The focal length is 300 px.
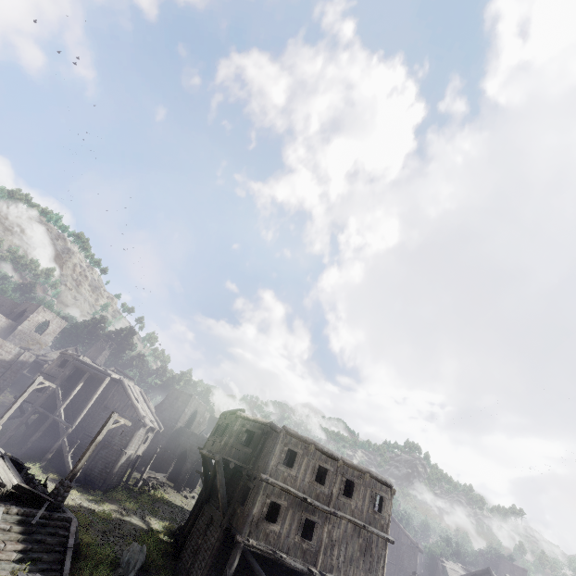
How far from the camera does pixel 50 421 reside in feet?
95.6

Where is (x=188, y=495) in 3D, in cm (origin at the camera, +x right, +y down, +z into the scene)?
(-1290, 2700, 3861)

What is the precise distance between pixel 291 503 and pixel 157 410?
35.8m

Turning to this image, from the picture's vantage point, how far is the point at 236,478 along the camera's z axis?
1935 centimetres

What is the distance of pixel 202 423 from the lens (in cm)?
5056

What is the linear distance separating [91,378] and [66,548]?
23.4 meters

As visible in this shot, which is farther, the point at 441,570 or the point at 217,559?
the point at 441,570

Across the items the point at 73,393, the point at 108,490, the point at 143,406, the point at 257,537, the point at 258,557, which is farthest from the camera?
the point at 143,406

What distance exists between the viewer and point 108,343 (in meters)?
78.1

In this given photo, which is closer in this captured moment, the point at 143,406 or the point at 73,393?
the point at 73,393

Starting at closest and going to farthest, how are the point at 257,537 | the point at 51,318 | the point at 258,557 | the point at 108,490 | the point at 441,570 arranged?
the point at 257,537 → the point at 258,557 → the point at 108,490 → the point at 441,570 → the point at 51,318

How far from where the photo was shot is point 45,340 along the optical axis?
56.0 metres

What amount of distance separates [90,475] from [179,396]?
18.0 meters

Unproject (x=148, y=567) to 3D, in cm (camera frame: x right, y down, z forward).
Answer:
(-846, 1698, 1813)

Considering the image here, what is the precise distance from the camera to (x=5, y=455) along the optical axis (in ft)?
51.6

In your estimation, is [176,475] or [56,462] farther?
[176,475]

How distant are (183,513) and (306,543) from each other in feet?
74.9

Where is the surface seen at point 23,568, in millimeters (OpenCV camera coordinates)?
(-10764, 11428, 12177)

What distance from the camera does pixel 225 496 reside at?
17538mm

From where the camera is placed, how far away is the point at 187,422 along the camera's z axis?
162ft

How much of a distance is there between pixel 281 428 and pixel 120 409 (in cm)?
2264

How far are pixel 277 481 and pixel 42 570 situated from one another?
35.5 ft

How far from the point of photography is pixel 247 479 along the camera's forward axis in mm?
18076
